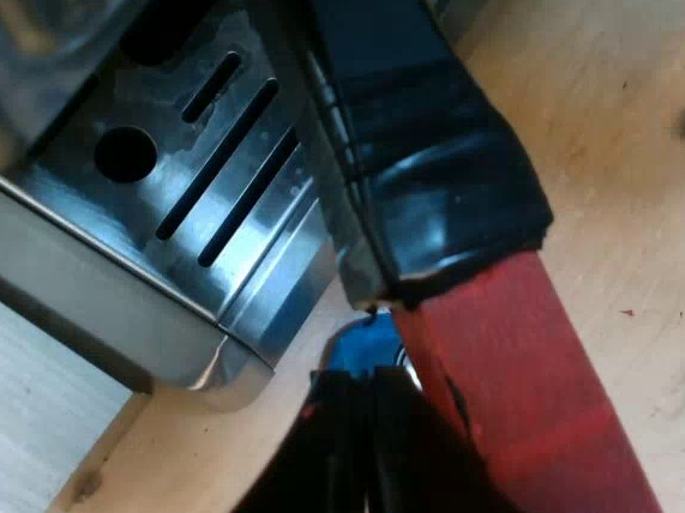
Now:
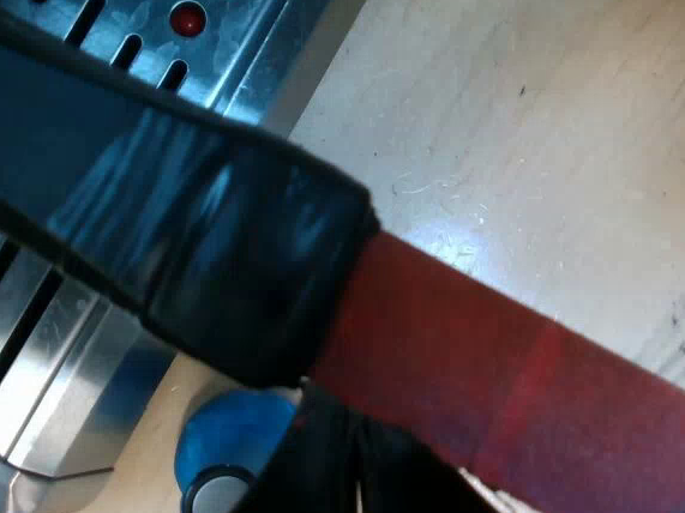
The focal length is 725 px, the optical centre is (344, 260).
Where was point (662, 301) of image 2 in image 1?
out of view
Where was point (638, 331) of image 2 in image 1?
out of view
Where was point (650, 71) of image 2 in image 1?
out of view
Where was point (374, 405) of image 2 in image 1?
on the gripper
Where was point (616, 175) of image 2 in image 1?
out of view
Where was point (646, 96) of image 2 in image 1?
out of view
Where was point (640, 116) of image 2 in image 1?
out of view
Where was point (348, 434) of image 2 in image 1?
on the gripper
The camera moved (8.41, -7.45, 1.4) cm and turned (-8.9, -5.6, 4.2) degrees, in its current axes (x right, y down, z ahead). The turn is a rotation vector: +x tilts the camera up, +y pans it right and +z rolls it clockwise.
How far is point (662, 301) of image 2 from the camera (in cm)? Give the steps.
Match in image 1: out of view, so can't triangulate
Depth ≈ 28.5 cm
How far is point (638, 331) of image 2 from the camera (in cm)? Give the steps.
Match in image 1: out of view, so can't triangulate
Depth ≈ 28.4 cm
